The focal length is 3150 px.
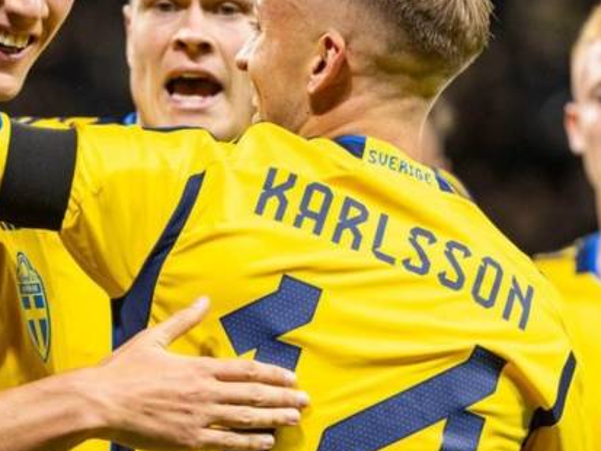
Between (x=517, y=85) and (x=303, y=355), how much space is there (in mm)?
19391

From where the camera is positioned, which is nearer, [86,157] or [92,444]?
[86,157]

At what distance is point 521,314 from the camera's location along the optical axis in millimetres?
5604

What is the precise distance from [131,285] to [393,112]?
0.73 metres

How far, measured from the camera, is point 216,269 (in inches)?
207

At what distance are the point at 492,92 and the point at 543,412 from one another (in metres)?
18.7

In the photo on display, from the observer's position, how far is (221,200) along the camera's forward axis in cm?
534

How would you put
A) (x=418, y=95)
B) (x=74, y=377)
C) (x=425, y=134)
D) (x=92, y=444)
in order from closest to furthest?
(x=74, y=377) → (x=418, y=95) → (x=92, y=444) → (x=425, y=134)

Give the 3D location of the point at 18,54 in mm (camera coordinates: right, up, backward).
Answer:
(-547, 331, -6098)

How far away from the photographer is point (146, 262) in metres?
5.33

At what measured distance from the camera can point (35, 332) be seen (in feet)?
20.1

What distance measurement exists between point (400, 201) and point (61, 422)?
0.89 meters

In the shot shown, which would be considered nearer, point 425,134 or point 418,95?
point 418,95

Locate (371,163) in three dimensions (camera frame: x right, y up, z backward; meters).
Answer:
(0.13, 0.11, -5.57)

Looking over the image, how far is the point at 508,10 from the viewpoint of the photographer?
25.7 metres

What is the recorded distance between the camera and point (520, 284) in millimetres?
5670

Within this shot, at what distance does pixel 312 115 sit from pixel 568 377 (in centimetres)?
69

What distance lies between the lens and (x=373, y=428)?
5350 millimetres

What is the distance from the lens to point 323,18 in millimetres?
5822

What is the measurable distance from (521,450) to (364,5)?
0.86 meters

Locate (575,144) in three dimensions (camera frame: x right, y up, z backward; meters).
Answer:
(0.93, 0.27, -10.65)

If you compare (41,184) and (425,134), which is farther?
(425,134)

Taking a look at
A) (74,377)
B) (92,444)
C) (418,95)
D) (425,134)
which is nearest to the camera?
(74,377)
